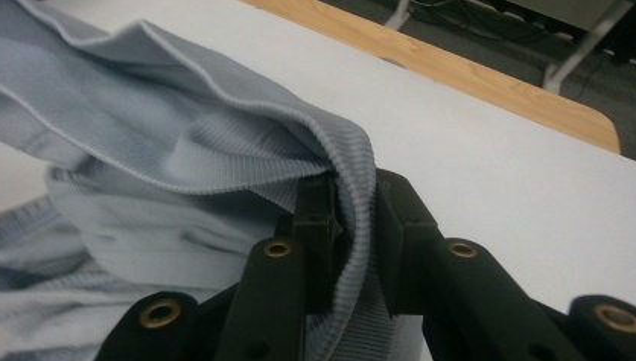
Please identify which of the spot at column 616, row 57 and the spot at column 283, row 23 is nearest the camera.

the spot at column 283, row 23

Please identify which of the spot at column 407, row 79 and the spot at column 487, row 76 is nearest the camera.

the spot at column 407, row 79

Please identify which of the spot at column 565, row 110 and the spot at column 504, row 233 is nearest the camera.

the spot at column 504, row 233

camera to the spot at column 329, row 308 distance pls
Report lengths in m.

0.078 meters

